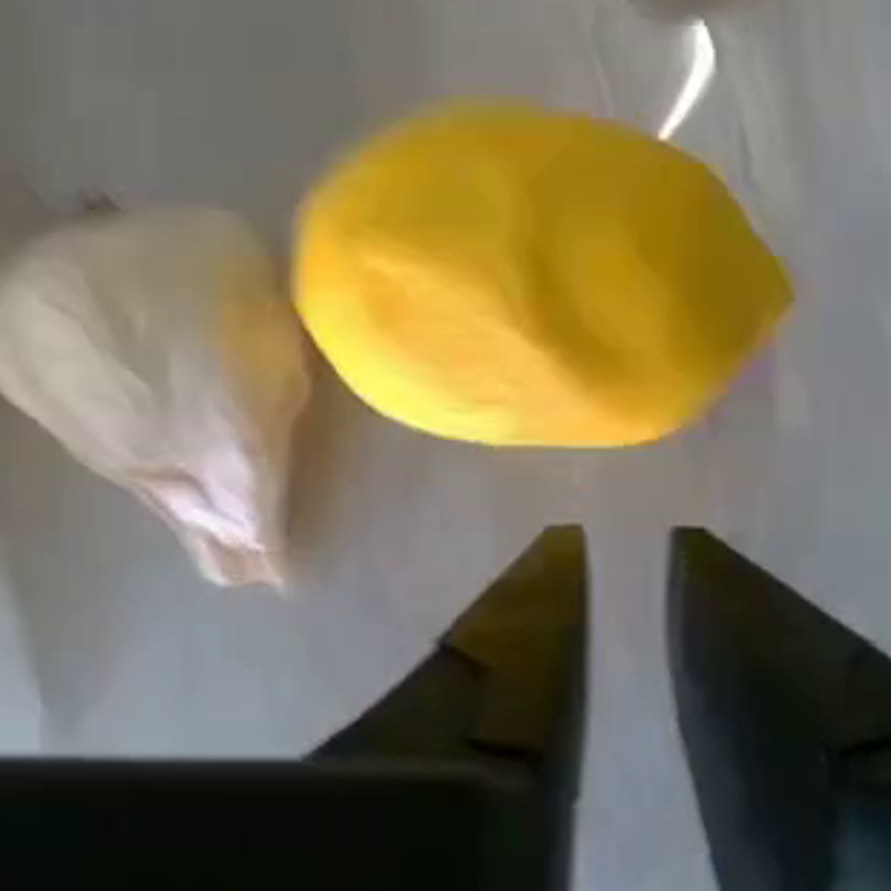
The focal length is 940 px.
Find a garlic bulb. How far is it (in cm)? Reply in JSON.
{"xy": [156, 383], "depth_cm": 13.0}
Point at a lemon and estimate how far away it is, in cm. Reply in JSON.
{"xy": [541, 277], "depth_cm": 11.5}
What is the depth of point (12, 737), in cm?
17.4
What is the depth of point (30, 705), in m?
0.173
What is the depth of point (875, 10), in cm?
14.9
